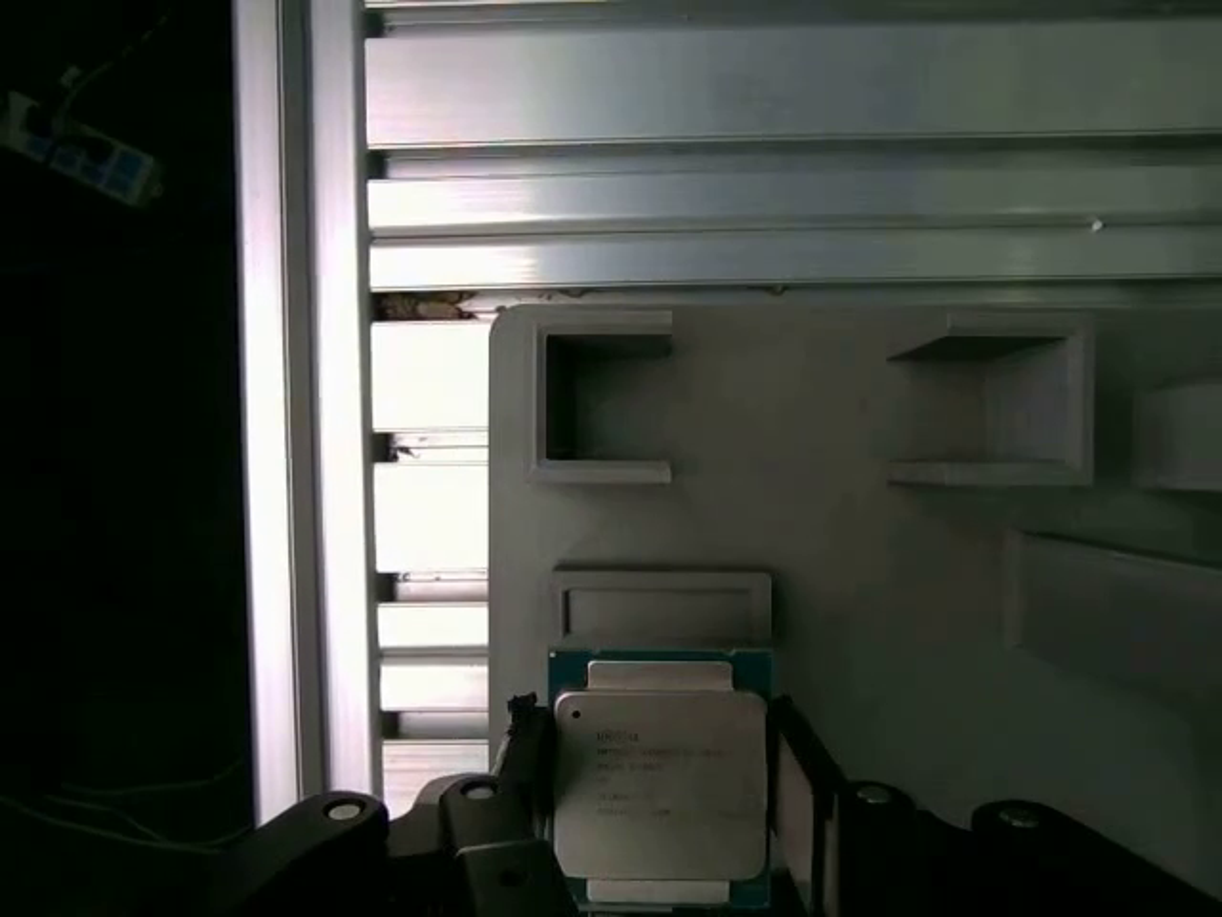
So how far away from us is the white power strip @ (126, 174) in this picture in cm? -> 100.2
